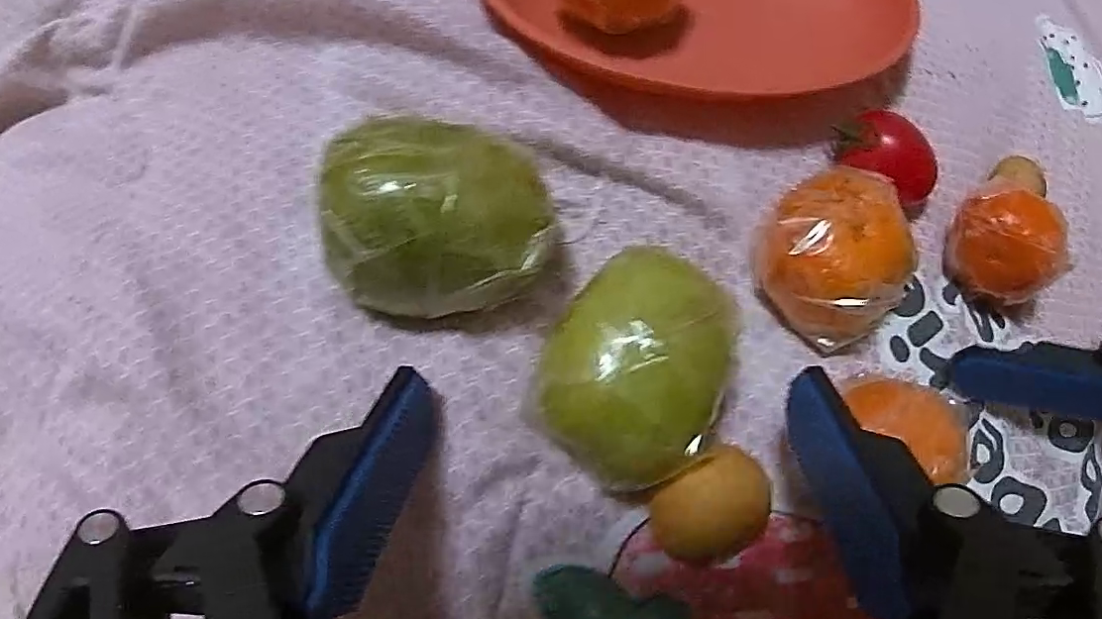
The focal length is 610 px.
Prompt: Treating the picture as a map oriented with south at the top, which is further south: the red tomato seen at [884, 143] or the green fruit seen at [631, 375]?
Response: the red tomato

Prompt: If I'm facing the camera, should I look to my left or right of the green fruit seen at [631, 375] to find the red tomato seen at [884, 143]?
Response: left

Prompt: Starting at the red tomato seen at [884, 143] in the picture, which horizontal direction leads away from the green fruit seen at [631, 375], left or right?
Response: right

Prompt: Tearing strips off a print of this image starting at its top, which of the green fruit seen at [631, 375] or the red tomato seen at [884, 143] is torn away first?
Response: the red tomato

